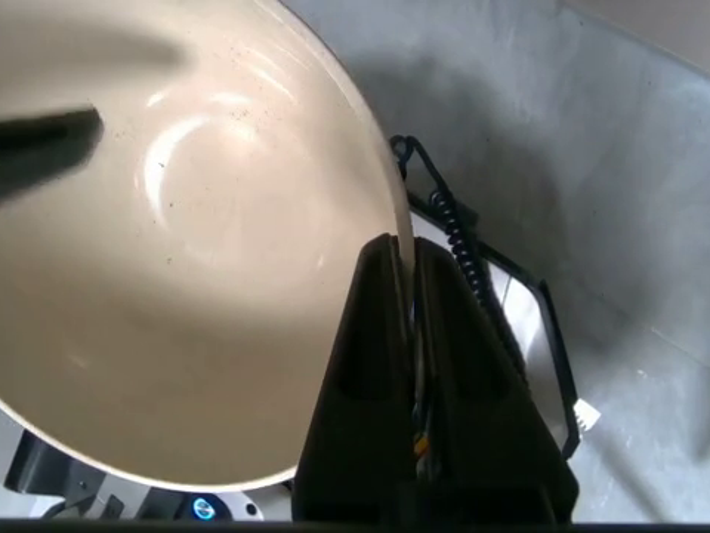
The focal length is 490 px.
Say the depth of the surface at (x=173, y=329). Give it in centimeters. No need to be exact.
19 centimeters

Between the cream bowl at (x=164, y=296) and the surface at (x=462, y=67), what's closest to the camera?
the cream bowl at (x=164, y=296)

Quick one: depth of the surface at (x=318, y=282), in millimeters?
182 millimeters

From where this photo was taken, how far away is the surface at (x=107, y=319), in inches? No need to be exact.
7 inches

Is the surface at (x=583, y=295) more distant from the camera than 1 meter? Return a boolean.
false

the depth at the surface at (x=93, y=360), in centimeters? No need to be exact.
18 centimeters

